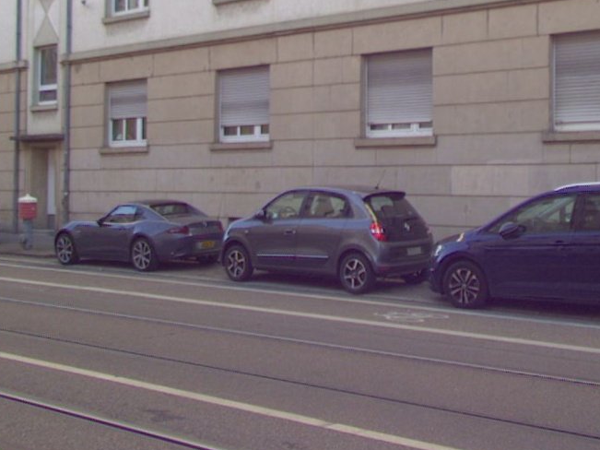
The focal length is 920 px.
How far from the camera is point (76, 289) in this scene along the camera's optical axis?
1399cm

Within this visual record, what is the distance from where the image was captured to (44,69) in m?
26.6

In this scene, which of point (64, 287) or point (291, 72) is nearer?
point (64, 287)

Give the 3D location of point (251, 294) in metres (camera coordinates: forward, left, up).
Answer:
(13.54, 0.69, -0.97)

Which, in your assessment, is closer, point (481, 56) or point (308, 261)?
point (308, 261)

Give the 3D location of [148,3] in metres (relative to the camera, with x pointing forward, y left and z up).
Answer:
(22.23, 3.65, 5.23)

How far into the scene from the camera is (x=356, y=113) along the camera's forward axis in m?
18.1

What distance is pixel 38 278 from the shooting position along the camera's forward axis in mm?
15893

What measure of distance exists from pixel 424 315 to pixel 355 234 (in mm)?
2530

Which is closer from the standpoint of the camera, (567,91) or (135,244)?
(567,91)

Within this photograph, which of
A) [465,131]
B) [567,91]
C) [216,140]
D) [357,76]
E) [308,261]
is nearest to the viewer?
[308,261]

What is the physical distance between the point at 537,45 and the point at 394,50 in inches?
120

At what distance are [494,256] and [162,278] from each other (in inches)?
267

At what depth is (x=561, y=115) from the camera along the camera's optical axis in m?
15.4

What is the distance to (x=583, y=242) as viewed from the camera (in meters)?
10.8

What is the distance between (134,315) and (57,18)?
16.2 m

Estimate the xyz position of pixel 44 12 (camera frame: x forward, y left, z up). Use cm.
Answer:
(2535, 697, 568)

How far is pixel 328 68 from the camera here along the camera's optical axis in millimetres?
18519

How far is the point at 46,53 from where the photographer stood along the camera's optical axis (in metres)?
26.6

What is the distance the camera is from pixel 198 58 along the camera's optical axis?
69.6 ft

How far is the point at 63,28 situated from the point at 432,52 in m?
12.0

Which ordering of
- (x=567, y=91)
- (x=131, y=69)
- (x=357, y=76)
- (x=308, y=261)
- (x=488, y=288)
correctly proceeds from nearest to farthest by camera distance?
(x=488, y=288)
(x=308, y=261)
(x=567, y=91)
(x=357, y=76)
(x=131, y=69)

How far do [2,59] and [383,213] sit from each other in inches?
661
